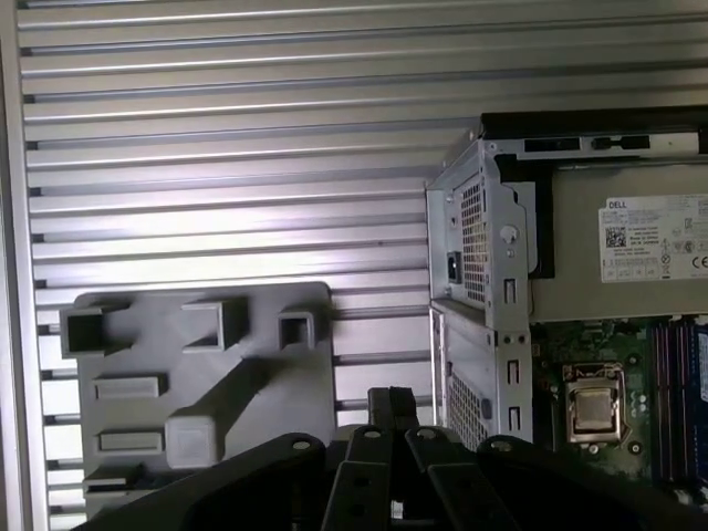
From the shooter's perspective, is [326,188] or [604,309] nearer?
[604,309]

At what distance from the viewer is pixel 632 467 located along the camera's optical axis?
366mm

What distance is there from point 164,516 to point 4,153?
16.91 inches

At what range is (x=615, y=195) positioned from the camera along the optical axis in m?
0.218

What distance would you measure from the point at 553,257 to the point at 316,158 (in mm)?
225

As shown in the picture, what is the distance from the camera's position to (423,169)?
0.370 metres

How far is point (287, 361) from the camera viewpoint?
37.0 cm

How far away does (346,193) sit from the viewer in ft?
1.220

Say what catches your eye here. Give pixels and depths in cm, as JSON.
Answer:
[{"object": "open PC case", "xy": [488, 277], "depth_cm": 20.8}, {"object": "processor", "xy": [595, 406], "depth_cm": 36.0}, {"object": "grey plastic tray", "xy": [299, 376], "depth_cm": 37.1}, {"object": "power supply", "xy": [632, 245], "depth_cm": 21.9}]

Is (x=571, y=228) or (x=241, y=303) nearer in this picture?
(x=571, y=228)

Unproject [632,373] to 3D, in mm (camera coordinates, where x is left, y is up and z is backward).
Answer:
(-233, -87, -364)

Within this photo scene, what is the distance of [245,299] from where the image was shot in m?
0.370

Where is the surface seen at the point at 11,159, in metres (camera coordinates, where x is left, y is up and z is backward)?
(0.296, 0.095, -0.373)

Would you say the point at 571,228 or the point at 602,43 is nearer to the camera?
the point at 571,228

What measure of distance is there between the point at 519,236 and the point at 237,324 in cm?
24.4

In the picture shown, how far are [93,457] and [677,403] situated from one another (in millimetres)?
493

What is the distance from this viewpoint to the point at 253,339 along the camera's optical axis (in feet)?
1.212

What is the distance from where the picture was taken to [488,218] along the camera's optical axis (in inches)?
8.05
